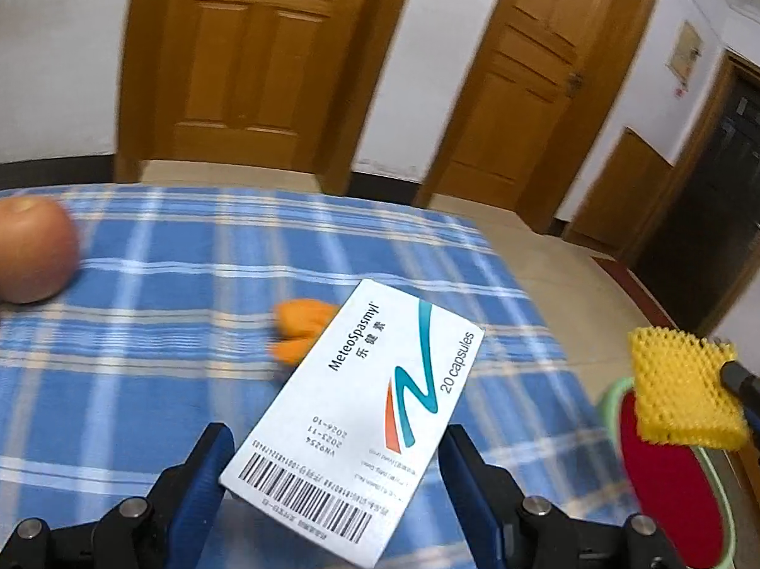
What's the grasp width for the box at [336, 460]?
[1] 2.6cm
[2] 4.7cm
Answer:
2
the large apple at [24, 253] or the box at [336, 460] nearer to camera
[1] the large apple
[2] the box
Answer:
2
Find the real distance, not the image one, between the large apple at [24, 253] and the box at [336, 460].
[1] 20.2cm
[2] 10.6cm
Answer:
1
